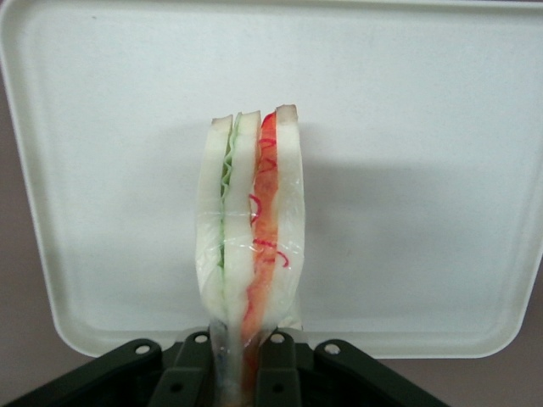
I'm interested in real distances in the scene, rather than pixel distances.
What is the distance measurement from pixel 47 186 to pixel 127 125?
7.6 centimetres

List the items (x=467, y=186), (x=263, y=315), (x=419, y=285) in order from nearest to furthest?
1. (x=263, y=315)
2. (x=467, y=186)
3. (x=419, y=285)

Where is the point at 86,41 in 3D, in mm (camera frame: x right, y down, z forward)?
(-120, -107, 209)

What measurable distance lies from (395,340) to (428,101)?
19.8cm

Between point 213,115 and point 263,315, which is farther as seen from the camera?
point 213,115

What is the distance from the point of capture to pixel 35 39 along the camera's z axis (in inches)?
8.18

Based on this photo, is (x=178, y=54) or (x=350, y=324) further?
(x=350, y=324)

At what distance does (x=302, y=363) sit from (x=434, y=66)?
0.206 metres

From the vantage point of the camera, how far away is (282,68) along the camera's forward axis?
0.710 ft

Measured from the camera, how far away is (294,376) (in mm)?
91

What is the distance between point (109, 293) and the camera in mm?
264

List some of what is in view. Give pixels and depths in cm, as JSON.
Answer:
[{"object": "small triangle sandwich", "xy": [250, 229], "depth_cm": 13.7}]

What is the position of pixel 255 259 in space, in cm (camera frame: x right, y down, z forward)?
(-0.7, 2.1, 13.1)

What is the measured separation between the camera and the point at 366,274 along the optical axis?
0.264 meters

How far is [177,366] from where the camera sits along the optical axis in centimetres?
10.0

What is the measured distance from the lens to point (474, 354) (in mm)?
289

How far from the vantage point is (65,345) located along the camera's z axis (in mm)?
280

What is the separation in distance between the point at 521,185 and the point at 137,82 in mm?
285
